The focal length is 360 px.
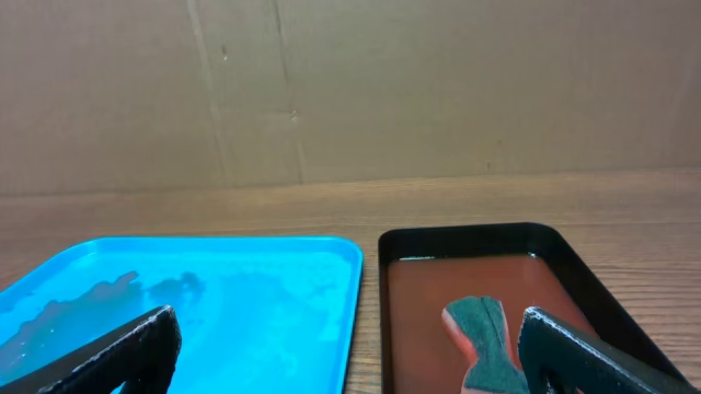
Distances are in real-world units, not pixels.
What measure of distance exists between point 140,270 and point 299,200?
0.25 m

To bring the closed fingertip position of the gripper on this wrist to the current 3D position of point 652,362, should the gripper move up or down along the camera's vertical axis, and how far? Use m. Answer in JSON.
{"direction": "down", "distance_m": 0.078}

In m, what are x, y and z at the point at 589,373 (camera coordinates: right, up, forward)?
(0.047, -0.035, 0.069)

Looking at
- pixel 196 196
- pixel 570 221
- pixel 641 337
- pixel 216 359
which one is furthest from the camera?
pixel 196 196

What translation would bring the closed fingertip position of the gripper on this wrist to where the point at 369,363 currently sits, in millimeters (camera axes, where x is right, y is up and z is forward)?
(19, -106, 201)

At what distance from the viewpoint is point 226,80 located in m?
0.60

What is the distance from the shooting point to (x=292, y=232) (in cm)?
50.1

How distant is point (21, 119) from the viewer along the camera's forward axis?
674mm

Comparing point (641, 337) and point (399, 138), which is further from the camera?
point (399, 138)

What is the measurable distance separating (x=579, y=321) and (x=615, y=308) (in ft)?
0.14

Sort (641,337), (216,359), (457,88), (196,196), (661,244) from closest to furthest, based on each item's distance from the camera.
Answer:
(641,337) < (216,359) < (661,244) < (457,88) < (196,196)

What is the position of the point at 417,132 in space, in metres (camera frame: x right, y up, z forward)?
(0.118, 0.105, 0.598)

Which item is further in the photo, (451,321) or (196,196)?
(196,196)

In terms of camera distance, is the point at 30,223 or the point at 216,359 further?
the point at 30,223

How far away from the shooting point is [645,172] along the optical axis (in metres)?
0.57

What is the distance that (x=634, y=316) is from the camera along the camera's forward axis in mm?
313

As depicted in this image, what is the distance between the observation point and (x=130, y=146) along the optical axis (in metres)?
0.67

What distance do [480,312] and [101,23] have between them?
0.70 meters

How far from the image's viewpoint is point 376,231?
483mm

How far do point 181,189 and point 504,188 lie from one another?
587 mm

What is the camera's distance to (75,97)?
642mm

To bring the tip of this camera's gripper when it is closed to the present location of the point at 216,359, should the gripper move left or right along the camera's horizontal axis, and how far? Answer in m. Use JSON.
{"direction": "left", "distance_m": 0.115}

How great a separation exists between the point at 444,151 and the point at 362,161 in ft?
0.47

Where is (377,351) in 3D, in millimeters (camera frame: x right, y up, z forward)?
(26, -135, 306)

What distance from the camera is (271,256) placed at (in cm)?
44.7

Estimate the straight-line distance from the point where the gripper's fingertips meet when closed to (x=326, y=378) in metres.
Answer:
0.22

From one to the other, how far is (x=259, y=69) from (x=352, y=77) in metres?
0.15
